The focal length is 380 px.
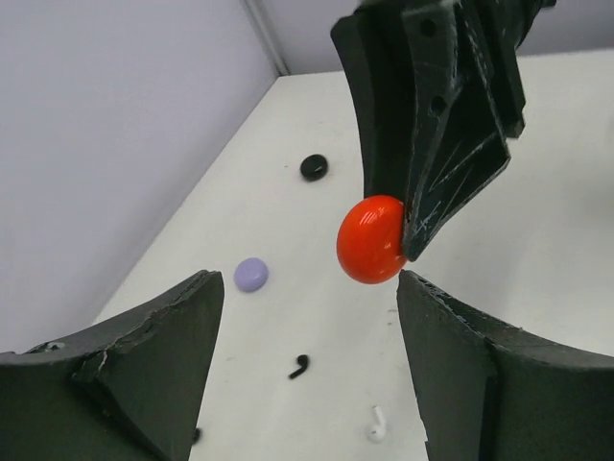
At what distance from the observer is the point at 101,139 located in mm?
604

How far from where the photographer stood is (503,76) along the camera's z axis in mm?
183

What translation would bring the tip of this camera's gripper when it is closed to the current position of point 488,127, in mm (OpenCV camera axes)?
(92, -73, 41)

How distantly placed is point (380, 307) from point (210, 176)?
1.502ft

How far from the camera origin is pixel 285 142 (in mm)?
715

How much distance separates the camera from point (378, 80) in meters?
0.20

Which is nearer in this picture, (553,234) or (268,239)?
(553,234)

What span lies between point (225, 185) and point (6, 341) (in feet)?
1.35

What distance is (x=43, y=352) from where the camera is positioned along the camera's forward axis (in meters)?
0.07

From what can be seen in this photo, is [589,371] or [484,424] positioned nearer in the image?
[589,371]

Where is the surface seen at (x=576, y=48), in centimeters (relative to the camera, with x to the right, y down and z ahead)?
(42.3, -29.2, 58.6)

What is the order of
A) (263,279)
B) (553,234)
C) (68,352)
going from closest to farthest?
(68,352), (553,234), (263,279)

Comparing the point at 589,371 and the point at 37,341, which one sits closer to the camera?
the point at 589,371

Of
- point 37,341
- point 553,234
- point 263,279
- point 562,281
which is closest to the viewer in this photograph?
point 562,281

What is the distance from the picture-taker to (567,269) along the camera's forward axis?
386mm

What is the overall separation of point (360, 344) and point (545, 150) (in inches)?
13.62

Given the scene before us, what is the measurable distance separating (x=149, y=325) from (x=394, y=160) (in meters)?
0.17

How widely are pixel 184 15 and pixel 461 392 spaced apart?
2.596ft

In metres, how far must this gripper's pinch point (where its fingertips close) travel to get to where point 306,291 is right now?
0.35

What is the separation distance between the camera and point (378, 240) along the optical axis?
0.642 feet

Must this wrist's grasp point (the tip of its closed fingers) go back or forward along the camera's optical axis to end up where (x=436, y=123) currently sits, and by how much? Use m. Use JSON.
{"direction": "forward", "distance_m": 0.025}

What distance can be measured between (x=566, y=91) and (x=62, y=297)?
82.0cm

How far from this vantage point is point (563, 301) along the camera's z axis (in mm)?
370

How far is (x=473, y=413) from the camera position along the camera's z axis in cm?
7.8

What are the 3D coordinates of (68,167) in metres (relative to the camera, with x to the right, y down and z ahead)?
(-0.367, -0.102, 0.572)

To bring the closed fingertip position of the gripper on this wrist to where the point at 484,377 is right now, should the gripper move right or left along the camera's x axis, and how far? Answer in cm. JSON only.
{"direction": "right", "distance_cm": 3.4}

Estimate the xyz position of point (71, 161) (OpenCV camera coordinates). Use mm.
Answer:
(-364, -112, 574)
